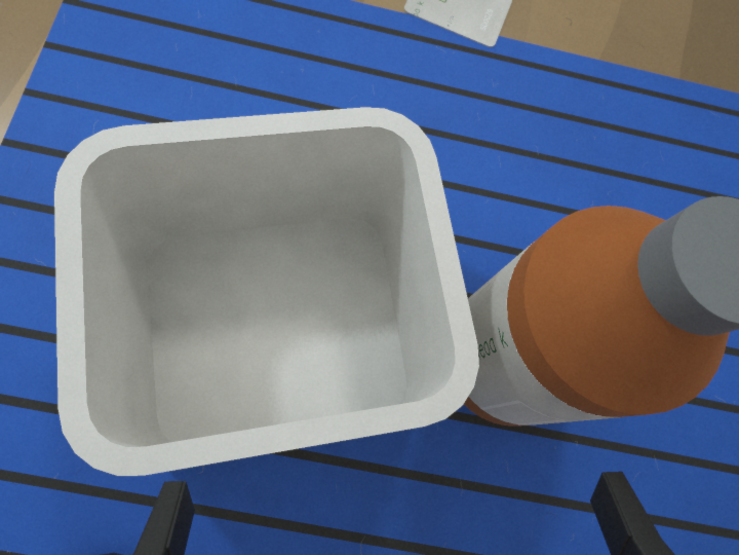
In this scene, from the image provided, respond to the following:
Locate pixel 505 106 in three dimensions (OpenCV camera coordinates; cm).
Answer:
(7.2, -9.1, 29.7)

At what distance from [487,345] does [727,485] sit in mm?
152

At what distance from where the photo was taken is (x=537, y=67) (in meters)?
0.307

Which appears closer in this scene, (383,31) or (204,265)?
(204,265)

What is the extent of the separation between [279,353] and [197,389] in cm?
3.7

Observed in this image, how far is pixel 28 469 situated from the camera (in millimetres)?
220

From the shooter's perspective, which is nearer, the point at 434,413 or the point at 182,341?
the point at 434,413

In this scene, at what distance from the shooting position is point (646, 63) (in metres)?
0.318

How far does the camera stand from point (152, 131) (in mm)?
178

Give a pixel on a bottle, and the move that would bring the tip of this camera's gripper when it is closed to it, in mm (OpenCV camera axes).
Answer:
(608, 316), offset (55, -42, 8)

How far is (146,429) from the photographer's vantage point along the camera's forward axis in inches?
8.07

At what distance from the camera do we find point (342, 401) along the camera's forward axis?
240 mm

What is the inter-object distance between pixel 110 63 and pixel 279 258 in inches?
5.21

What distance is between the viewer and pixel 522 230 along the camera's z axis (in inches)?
10.91

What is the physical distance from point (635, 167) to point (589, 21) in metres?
0.094

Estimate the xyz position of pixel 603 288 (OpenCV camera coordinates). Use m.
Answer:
(0.060, 0.003, 0.144)

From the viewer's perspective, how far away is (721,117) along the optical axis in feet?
1.026

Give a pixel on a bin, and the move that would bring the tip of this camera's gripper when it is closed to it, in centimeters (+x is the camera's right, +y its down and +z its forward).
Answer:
(255, 288), offset (-5.7, -4.7, 11.4)

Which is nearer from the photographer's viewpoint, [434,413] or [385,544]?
[434,413]
